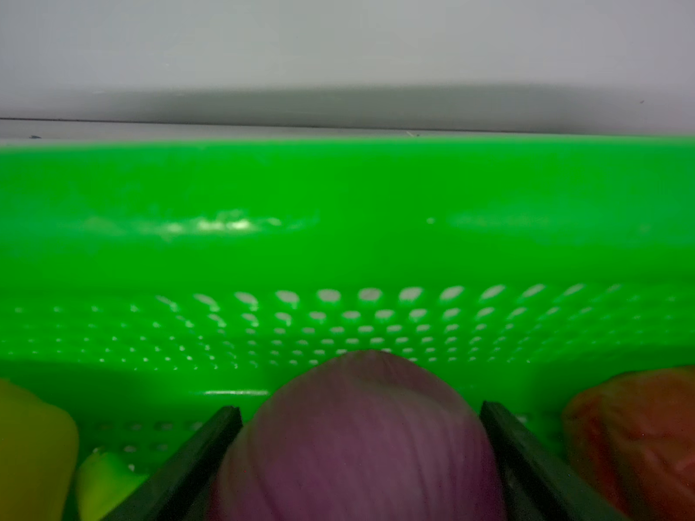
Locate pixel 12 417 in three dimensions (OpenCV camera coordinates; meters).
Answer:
(-0.099, 0.043, 0.091)

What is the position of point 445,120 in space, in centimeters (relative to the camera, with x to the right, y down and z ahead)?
(5.7, -7.6, 16.4)

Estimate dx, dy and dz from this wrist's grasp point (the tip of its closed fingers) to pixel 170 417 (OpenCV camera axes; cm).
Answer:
(-7.2, 1.0, 2.4)

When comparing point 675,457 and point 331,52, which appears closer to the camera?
point 675,457

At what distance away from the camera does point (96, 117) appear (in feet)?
0.573

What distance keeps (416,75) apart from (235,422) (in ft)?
0.515

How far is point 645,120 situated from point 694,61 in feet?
0.104

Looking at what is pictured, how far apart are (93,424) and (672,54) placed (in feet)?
0.958

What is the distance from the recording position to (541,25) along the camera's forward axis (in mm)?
119

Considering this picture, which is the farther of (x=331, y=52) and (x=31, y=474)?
(x=331, y=52)

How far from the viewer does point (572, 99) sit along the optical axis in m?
0.147

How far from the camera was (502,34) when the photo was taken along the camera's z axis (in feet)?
0.404

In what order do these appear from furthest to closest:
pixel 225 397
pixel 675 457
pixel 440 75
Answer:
pixel 440 75 → pixel 225 397 → pixel 675 457

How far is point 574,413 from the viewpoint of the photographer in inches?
3.86

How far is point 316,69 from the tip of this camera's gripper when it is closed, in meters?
0.142

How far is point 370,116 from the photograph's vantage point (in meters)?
0.164

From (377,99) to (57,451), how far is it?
18.1cm

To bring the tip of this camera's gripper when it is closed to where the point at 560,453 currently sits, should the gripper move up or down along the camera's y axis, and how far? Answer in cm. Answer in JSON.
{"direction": "down", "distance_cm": 2.0}

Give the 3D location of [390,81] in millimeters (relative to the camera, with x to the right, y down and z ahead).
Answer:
(22, -84, 143)

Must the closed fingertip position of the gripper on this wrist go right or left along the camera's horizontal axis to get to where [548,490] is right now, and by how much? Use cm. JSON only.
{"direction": "right", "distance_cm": 4.2}

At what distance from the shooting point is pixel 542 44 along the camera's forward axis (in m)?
0.126

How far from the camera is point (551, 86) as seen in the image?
5.59 inches

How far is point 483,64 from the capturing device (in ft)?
0.440

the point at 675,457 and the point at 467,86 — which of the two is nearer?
the point at 675,457

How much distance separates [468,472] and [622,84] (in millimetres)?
184

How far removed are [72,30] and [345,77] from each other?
12.0cm

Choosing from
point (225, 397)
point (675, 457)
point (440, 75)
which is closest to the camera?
point (675, 457)
